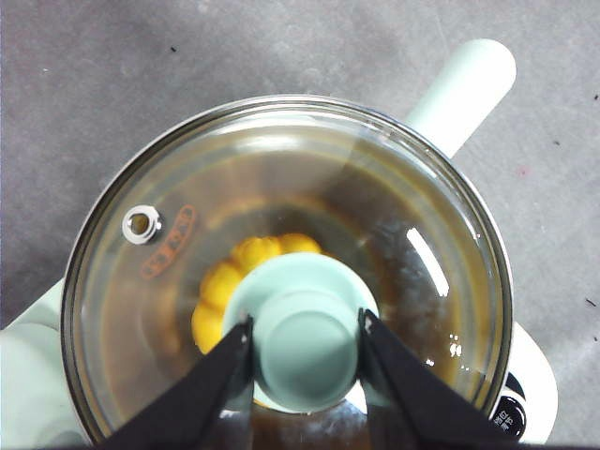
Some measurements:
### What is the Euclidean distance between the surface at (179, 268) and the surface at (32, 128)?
8.3 inches

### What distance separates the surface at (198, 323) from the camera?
6.1 inches

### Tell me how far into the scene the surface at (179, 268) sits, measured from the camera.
6.0 inches

